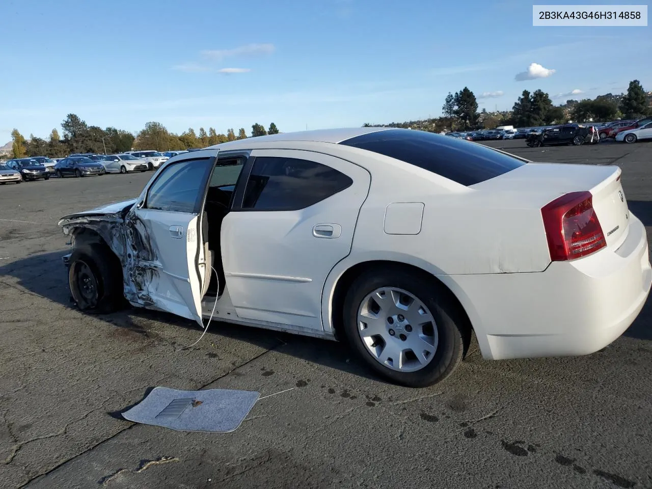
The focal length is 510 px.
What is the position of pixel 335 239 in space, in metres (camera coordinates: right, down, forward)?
(0.06, -0.03, 3.24)

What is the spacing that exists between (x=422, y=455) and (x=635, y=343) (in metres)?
2.03

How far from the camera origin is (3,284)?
6.67 meters

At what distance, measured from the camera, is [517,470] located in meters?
2.44

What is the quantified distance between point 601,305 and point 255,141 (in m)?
2.62

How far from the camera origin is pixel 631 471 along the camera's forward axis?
2.35m

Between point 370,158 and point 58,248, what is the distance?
298 inches

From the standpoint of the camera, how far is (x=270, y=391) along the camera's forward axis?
11.1ft

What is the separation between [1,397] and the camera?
358 centimetres

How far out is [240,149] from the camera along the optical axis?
3.93 m

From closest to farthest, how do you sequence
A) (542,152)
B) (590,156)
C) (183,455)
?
(183,455), (590,156), (542,152)

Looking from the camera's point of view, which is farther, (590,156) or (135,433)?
(590,156)

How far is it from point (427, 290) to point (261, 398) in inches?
50.6

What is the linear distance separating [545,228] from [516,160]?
1.53 m

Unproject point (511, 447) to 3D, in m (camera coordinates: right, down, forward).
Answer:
(0.95, 1.04, 2.62)

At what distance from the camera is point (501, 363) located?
351 cm

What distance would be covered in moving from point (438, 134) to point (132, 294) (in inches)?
122

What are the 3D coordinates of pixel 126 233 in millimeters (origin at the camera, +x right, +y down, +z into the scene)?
(-1839, -101, 4695)

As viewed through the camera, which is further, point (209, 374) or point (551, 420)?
point (209, 374)

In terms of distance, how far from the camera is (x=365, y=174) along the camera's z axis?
327cm

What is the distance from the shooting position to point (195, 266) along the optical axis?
384 centimetres

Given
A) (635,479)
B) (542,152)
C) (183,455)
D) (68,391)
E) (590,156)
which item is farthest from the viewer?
(542,152)

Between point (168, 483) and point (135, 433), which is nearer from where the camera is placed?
point (168, 483)
